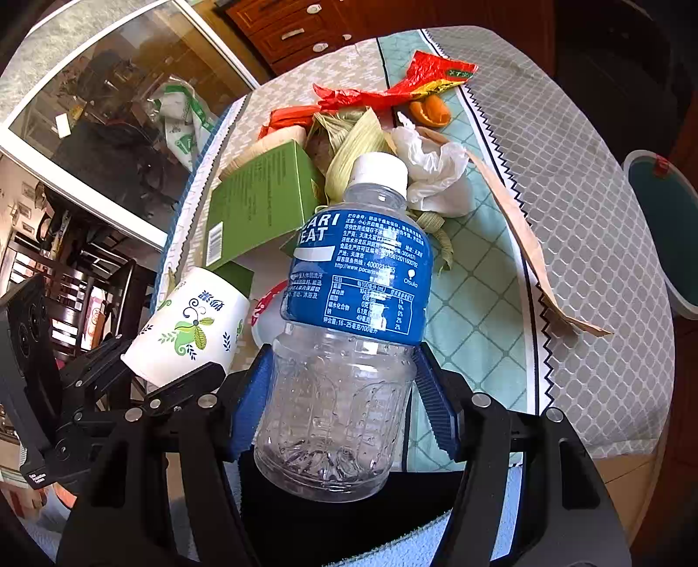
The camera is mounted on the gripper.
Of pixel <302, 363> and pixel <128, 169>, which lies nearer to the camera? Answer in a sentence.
That would be pixel <302, 363>.
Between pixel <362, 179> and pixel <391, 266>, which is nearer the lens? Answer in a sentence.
The closer one is pixel <391, 266>.
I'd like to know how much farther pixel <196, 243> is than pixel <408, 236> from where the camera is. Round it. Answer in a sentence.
Pixel <196, 243> is farther by 0.21 m.
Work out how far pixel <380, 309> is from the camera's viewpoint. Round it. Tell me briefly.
About 0.09 m.
